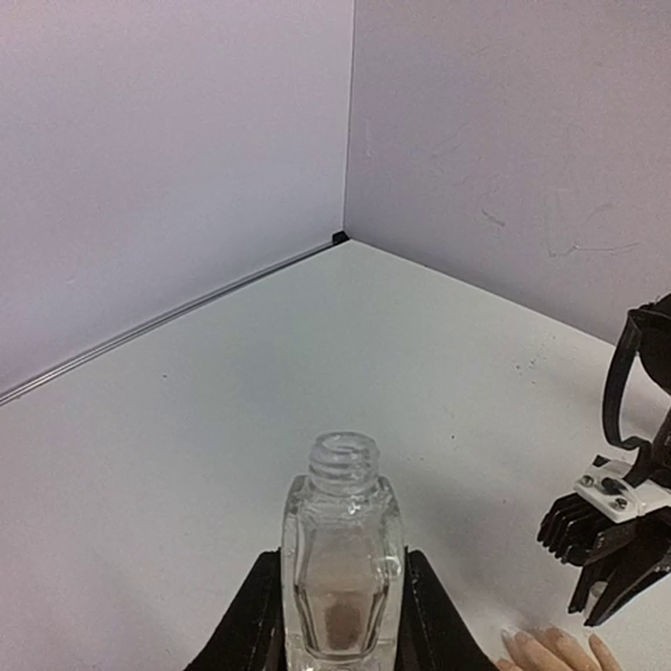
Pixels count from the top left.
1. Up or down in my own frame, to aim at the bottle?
Shift up.
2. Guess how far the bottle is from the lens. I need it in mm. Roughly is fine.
Its depth is about 78 mm.
